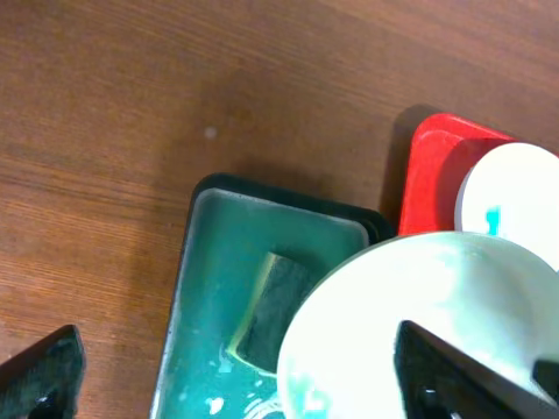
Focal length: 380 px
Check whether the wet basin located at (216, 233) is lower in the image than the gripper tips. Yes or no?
no
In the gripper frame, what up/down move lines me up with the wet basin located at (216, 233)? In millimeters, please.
92 mm down
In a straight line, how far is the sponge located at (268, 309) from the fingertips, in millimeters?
241 mm
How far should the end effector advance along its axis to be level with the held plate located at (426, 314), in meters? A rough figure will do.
0.12 m
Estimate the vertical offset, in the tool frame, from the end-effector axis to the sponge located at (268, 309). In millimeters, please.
150 mm down
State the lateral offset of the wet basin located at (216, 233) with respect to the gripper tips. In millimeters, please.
22 mm left
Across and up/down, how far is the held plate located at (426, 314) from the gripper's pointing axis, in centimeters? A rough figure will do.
12 cm right / 9 cm down
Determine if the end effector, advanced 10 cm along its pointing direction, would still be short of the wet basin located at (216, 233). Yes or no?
yes
